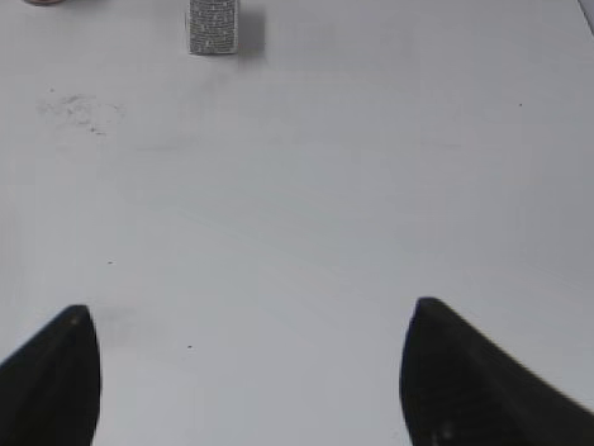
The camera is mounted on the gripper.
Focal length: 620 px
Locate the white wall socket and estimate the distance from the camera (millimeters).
not in this picture

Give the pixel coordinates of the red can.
not in the image

